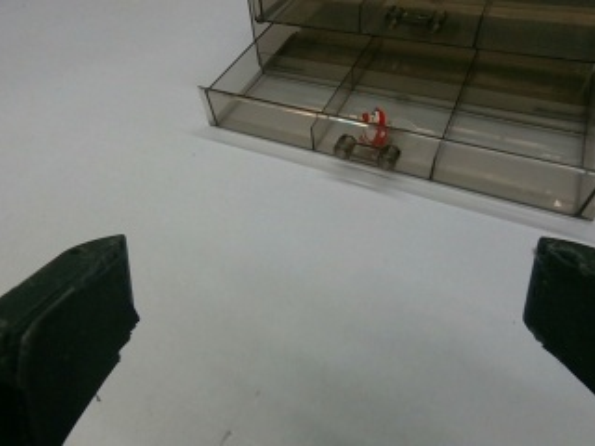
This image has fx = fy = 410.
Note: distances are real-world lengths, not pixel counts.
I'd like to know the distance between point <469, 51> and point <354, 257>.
The distance is about 19.3 centimeters.
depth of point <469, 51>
I'd say 28.9 centimeters.
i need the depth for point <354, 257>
It's about 19.6 centimeters away.
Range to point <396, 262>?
That's 19.2 centimeters.
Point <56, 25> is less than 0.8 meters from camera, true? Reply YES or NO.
YES
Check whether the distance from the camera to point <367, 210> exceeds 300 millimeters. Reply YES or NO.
NO
